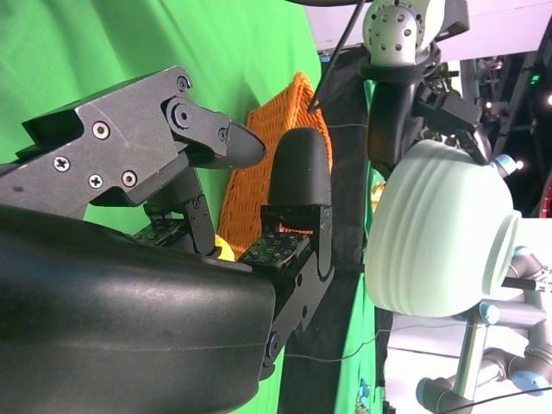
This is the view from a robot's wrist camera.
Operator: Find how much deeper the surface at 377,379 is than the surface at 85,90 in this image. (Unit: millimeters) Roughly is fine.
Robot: 925 millimeters
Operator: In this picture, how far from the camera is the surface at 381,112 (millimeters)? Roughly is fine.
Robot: 330 millimeters
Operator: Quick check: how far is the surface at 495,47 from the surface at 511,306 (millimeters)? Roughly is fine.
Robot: 2076 millimeters
